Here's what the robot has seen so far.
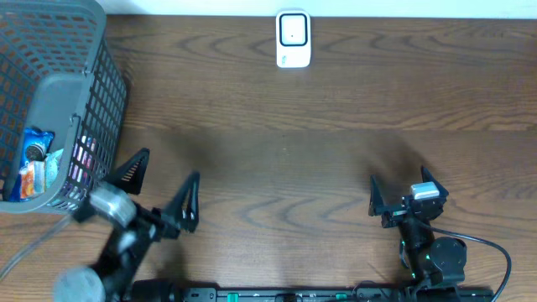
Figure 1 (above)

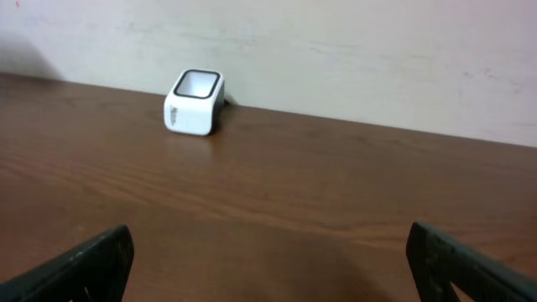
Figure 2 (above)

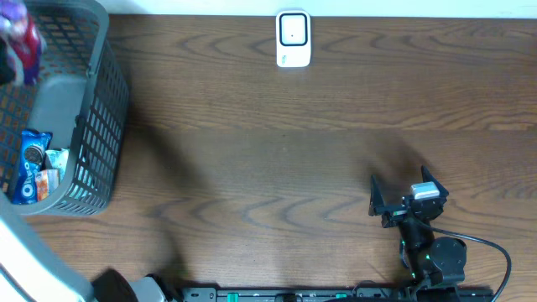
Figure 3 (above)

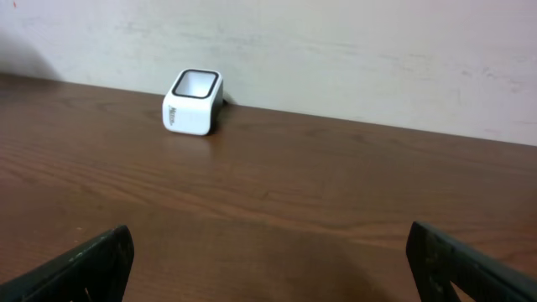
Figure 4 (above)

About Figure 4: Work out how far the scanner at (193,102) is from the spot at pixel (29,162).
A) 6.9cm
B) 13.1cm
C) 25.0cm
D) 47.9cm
C
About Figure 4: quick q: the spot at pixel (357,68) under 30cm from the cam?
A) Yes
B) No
B
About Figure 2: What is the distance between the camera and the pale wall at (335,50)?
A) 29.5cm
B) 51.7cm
B
